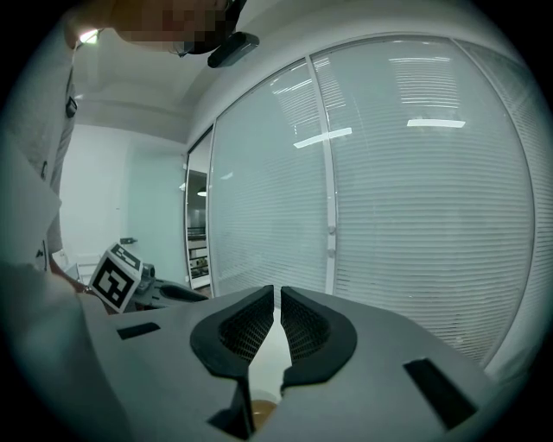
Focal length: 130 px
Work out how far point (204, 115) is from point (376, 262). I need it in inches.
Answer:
90.7 inches
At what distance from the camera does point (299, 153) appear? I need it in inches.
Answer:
25.0 inches
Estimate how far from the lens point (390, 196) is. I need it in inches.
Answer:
15.9 inches
